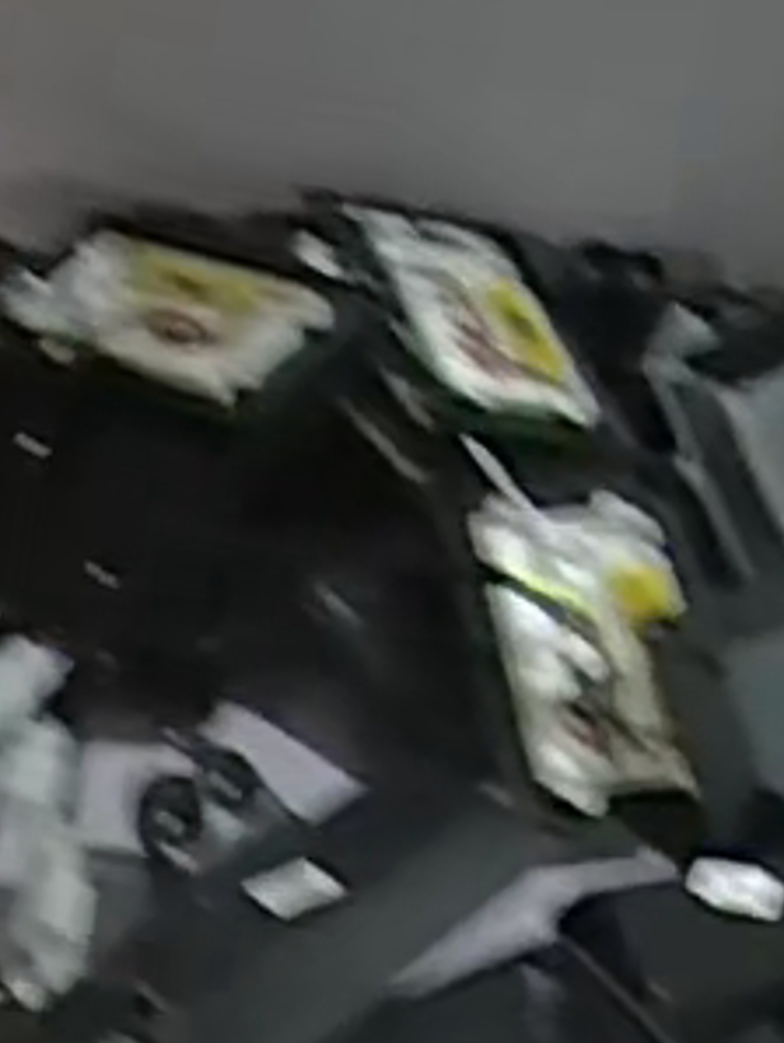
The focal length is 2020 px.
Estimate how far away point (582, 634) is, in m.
0.673
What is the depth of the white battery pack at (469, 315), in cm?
79.1
